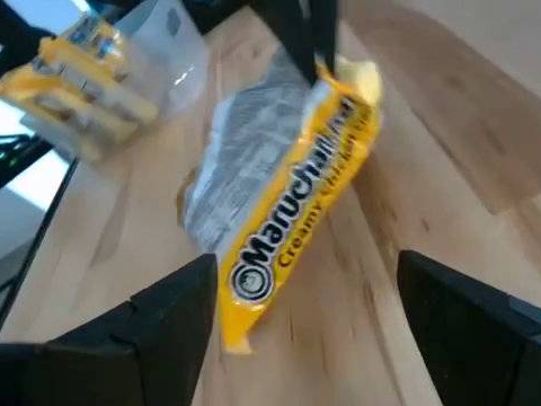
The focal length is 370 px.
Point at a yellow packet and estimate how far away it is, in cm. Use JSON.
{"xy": [324, 159], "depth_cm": 13.3}
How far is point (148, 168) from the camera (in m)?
0.34
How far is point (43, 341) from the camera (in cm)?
25.8
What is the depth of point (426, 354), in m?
0.09
